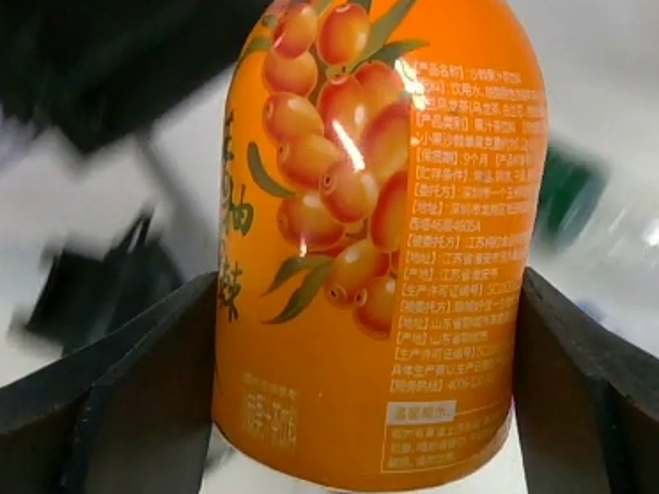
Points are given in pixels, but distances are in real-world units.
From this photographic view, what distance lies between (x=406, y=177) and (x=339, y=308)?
0.023 m

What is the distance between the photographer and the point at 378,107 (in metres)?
0.103

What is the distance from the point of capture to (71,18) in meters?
0.194

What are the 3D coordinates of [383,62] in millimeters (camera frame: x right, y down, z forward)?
(8, -28, 103)

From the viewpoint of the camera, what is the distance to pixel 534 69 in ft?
0.380

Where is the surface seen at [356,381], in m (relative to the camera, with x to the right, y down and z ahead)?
(0.004, 0.021, 0.111)

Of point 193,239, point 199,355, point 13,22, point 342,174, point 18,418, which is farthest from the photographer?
point 193,239

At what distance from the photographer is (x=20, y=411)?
0.269 ft

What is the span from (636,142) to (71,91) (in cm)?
42.7

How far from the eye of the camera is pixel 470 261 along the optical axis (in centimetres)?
11.0

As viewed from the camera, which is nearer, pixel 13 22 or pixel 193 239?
pixel 13 22

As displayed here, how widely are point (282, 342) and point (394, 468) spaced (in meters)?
0.027

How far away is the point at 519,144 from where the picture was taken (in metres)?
0.111

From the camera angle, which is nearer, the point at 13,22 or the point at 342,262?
the point at 342,262

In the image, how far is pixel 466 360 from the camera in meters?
0.114

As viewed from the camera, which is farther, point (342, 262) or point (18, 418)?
point (342, 262)

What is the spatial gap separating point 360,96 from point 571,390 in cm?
5.1

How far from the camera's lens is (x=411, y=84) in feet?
0.336

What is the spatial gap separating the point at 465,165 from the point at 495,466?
39.6cm

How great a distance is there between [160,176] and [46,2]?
467 millimetres

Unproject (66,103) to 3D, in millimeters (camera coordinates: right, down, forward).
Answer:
(-74, -41, 203)

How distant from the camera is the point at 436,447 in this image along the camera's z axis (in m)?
0.115

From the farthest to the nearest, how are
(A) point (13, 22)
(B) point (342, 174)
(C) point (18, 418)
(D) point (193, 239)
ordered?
(D) point (193, 239) → (A) point (13, 22) → (B) point (342, 174) → (C) point (18, 418)
